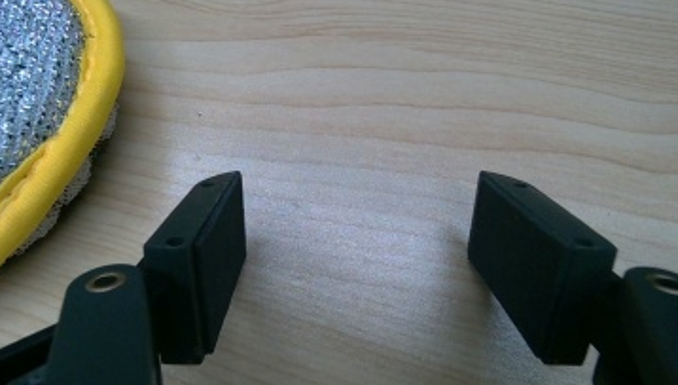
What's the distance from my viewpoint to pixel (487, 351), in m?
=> Roughly 0.10 m from the viewpoint.
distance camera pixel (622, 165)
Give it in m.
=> Maybe 0.12 m.
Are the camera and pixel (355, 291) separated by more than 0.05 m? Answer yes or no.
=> yes
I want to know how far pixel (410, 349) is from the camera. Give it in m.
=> I'd say 0.10 m.
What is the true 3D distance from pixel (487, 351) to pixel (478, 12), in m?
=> ~0.12 m
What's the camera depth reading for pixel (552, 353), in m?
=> Roughly 0.07 m from the viewpoint.
